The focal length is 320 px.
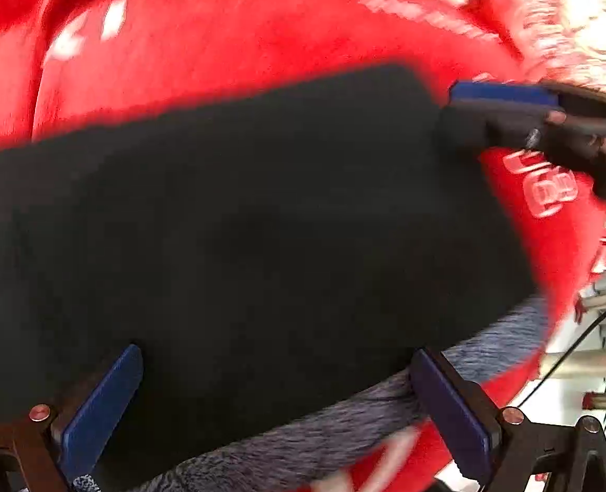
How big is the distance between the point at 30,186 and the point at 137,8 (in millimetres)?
189

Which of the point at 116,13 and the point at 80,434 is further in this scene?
the point at 116,13

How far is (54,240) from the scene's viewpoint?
4.53 inches

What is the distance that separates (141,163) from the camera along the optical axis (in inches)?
5.67

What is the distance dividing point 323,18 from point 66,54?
8.83 inches

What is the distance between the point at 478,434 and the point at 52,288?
16.3 cm

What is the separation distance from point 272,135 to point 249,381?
0.13 meters

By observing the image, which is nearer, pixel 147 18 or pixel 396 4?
pixel 147 18

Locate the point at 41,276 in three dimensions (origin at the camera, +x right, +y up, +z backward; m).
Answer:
(-0.115, -0.013, -0.108)

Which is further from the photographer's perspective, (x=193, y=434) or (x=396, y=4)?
(x=396, y=4)

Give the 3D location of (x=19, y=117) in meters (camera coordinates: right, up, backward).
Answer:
(-0.193, 0.092, -0.144)

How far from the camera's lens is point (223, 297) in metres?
0.13

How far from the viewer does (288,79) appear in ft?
0.65

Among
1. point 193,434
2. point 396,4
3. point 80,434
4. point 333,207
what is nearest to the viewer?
point 80,434

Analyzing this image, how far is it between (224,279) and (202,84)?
0.427 ft

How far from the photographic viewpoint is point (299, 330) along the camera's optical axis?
0.445 ft

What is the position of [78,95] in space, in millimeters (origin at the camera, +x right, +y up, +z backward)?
(-148, 103, -160)

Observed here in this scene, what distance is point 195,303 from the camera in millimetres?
127

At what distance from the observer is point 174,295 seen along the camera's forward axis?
0.12m

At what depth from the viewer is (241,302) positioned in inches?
5.25

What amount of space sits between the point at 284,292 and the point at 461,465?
0.329 ft

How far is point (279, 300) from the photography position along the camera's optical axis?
0.456 feet

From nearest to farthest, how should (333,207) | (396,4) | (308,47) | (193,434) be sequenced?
(193,434) → (333,207) → (308,47) → (396,4)
